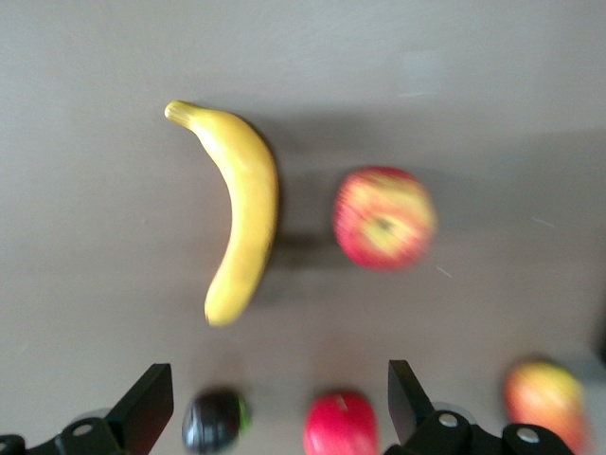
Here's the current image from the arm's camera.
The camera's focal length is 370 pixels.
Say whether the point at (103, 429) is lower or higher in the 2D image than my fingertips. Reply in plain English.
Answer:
The point at (103, 429) is lower in the 2D image.
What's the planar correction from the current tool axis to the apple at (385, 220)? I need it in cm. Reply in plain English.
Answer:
Aligning the claw with the apple at (385, 220) in the end effector's frame takes 6.4 cm to the right and 6.2 cm up.
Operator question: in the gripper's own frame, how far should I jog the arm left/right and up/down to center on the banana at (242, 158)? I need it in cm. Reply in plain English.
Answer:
Move the gripper 3.6 cm to the left and 10.6 cm up.
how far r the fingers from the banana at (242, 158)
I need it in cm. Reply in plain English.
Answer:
I'd put it at 15.9 cm.
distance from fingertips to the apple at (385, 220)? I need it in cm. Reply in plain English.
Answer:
Roughly 12.7 cm.
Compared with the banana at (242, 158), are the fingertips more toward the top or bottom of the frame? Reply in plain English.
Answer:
The fingertips are nearer the bottom of the frame than the banana at (242, 158).
